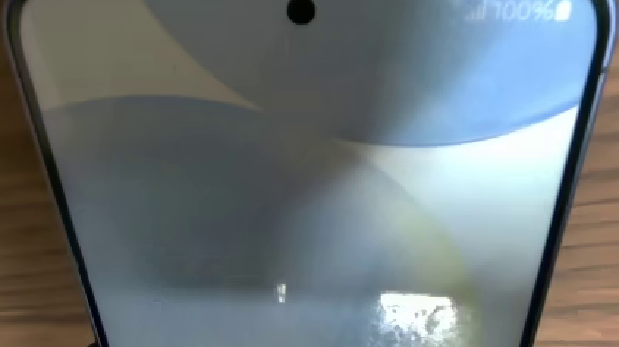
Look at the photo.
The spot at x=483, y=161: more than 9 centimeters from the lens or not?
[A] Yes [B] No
[B] No

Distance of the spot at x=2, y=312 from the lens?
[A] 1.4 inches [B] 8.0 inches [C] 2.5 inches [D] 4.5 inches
[D] 4.5 inches

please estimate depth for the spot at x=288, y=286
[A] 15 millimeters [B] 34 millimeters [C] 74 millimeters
[C] 74 millimeters

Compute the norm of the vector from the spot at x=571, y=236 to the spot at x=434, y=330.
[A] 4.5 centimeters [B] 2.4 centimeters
[A] 4.5 centimeters

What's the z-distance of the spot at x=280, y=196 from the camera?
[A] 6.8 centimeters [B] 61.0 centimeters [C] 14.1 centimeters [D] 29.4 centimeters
[A] 6.8 centimeters

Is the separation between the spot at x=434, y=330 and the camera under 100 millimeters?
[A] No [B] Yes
[B] Yes

